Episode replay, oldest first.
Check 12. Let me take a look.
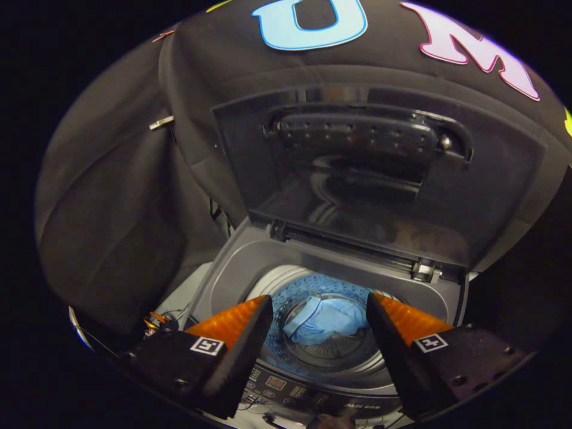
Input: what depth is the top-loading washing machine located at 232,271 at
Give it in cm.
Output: That's 30.5 cm.
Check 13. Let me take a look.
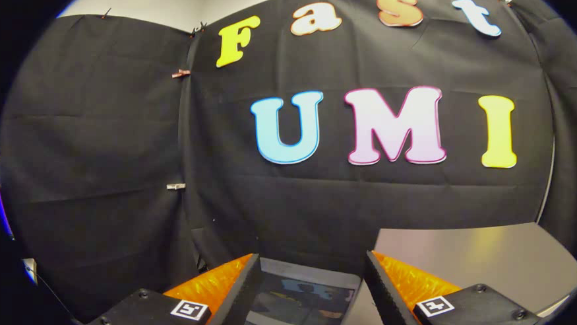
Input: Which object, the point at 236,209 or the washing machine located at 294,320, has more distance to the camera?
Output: The point at 236,209, it's more distant.
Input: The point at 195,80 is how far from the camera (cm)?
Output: I'd say 109.9 cm.
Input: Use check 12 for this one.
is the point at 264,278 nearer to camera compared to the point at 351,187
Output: No
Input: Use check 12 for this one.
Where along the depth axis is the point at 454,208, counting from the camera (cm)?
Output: About 13.3 cm from the camera.
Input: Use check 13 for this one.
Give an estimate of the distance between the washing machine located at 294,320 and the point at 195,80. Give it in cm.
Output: Best guess: 132.2 cm.
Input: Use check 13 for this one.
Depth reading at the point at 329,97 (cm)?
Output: The point at 329,97 sits about 77.3 cm away.
